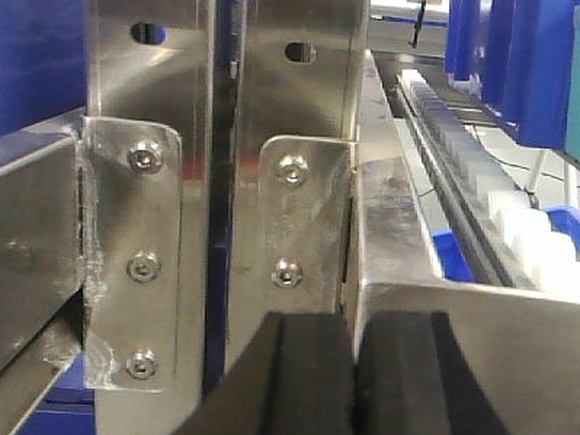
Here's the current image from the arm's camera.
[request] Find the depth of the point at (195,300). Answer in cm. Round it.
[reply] 30cm
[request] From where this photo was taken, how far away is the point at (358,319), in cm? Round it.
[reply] 20cm
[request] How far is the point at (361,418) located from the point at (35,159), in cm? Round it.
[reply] 22cm
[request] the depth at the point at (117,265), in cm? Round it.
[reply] 28cm
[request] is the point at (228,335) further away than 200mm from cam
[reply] yep
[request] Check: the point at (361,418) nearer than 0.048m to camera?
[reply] nope
